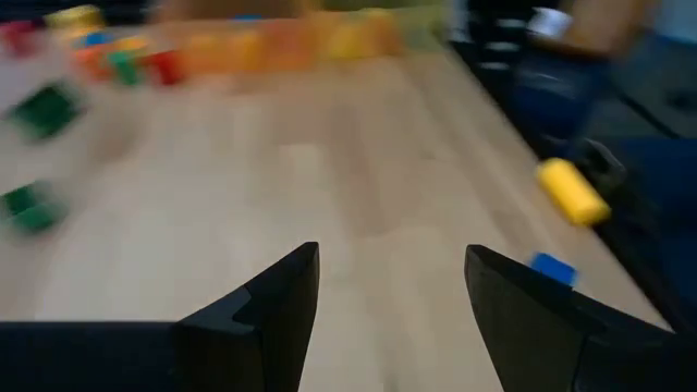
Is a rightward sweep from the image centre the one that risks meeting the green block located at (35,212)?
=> no
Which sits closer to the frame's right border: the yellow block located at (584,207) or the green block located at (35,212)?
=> the yellow block
